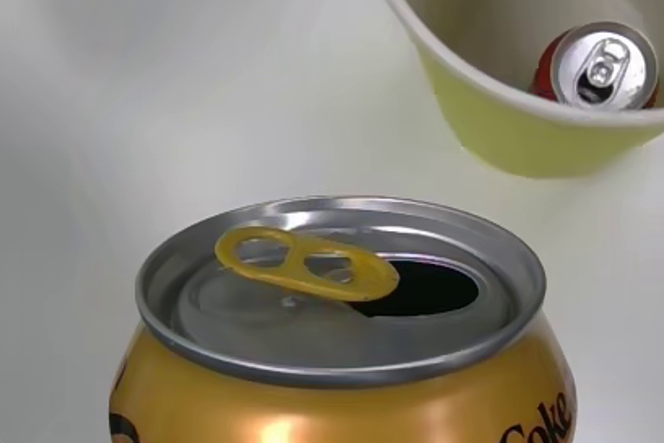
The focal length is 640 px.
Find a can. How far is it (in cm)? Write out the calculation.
Location: (609, 67)
Edges: (540, 57), (656, 73)
Size in pixels = √((656 − 540)² + (73 − 57)²) = 117 px
Physical size ≈ 7.3 cm
Depth = focal length × physical size ÷ size in pixels = 640 × 7.3 ÷ 117 = 39.9 cm
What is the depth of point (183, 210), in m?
0.516
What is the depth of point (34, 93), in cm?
55.1
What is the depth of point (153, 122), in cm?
53.0
